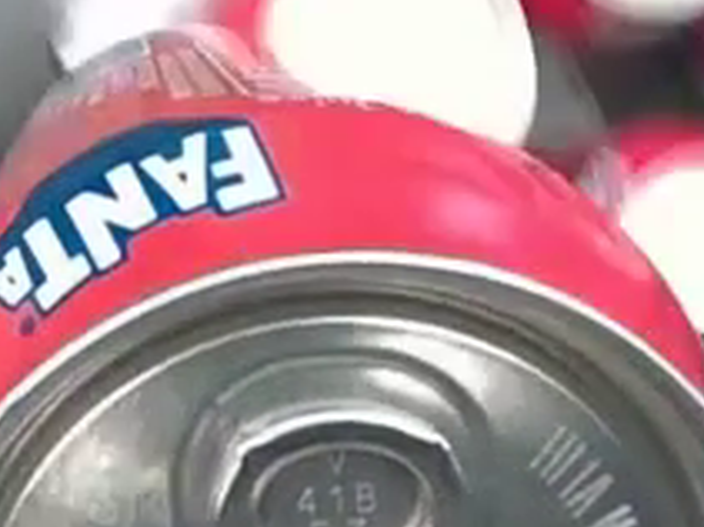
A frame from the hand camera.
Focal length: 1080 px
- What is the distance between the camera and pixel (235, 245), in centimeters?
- about 6.7 centimeters
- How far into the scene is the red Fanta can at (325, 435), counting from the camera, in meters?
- about 0.068 meters
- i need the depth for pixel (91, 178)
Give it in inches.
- about 2.9 inches
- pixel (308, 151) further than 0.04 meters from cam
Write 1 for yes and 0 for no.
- 1
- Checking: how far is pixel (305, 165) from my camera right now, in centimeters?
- about 7.2 centimeters
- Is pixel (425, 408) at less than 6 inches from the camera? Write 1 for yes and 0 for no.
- 1
